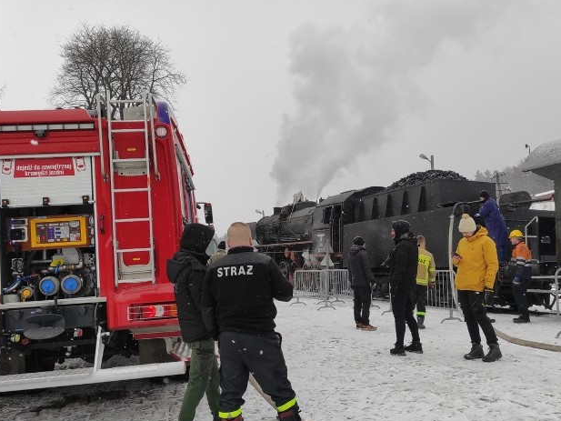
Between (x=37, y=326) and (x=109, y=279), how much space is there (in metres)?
0.73

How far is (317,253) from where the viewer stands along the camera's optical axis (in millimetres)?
17453

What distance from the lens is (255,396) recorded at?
5.16 metres

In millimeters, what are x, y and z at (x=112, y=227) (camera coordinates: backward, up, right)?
(-4606, -163, -1568)

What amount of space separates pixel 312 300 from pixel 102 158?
463 inches

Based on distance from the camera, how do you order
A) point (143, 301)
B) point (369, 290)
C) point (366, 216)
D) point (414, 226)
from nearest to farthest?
point (143, 301) → point (369, 290) → point (414, 226) → point (366, 216)

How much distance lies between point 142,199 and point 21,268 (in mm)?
1346

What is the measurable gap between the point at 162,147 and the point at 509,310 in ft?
31.3

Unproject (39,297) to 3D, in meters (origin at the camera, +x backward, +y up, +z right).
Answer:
(-4.78, -0.85, -2.34)

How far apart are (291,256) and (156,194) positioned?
611 inches

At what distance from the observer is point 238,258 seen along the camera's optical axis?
142 inches

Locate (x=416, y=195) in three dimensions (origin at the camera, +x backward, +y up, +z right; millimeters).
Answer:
(-12939, 380, 3600)

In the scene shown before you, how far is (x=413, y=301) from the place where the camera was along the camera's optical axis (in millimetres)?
6858

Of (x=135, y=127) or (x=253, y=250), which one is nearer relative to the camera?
(x=253, y=250)

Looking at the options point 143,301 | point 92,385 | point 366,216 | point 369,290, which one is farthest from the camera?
point 366,216

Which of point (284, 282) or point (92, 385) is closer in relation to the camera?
point (284, 282)

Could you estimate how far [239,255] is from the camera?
3.64 metres

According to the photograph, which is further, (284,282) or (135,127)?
(135,127)

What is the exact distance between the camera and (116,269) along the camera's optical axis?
4.56 meters

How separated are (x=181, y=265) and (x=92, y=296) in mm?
1380

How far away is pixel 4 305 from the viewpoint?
446 cm

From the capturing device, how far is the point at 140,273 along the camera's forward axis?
4.63 meters

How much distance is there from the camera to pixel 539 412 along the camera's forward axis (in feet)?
13.6
